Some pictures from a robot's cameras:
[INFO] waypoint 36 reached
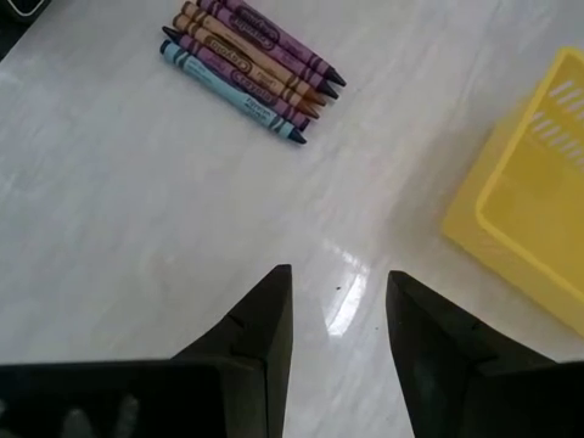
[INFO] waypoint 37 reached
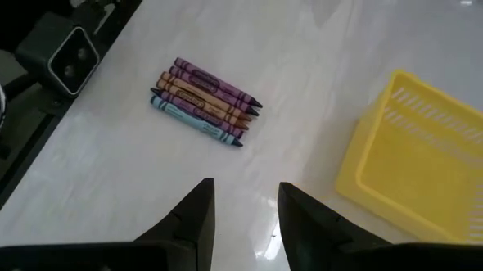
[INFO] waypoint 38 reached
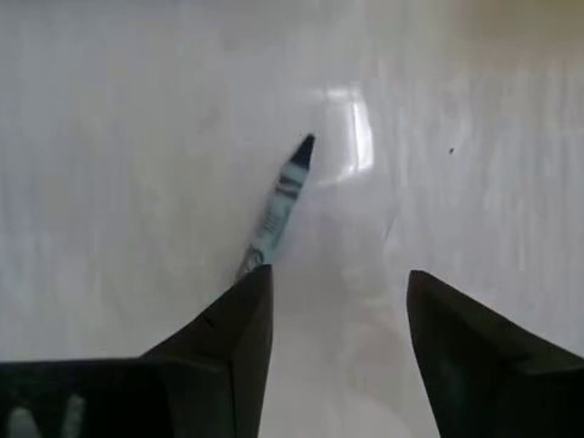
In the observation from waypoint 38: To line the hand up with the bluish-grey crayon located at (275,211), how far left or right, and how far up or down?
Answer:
Left by 2.2 centimetres and up by 0.8 centimetres.
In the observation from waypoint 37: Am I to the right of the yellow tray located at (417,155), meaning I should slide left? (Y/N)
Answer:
N.
